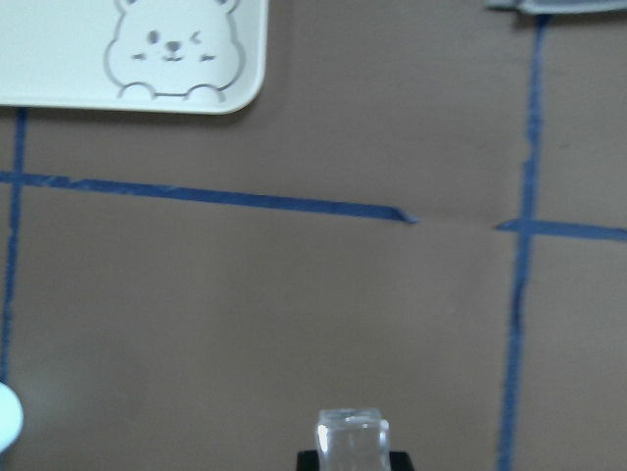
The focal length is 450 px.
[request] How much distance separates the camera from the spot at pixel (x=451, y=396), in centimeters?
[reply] The camera is 32.2 cm from the spot at pixel (x=451, y=396).
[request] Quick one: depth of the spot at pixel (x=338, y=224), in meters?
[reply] It's roughly 0.333 m from the lens.
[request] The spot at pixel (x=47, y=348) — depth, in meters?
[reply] Approximately 0.369 m.
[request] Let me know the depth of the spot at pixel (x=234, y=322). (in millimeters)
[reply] 346 mm or so.
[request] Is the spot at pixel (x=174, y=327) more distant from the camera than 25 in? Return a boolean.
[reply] False
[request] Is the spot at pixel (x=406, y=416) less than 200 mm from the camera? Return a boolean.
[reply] False
